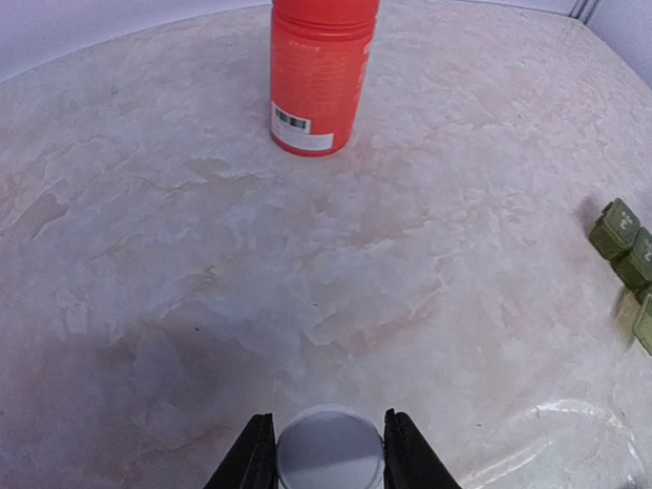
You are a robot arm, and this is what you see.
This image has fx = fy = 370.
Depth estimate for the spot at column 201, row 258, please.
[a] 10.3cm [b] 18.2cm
[b] 18.2cm
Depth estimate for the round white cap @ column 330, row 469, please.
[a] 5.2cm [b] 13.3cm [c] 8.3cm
[c] 8.3cm
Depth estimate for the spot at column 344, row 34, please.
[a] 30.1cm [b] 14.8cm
[b] 14.8cm
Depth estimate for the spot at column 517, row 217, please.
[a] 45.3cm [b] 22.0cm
[b] 22.0cm
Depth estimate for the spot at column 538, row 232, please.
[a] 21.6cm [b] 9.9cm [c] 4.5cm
[a] 21.6cm
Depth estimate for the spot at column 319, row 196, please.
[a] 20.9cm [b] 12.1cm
[a] 20.9cm
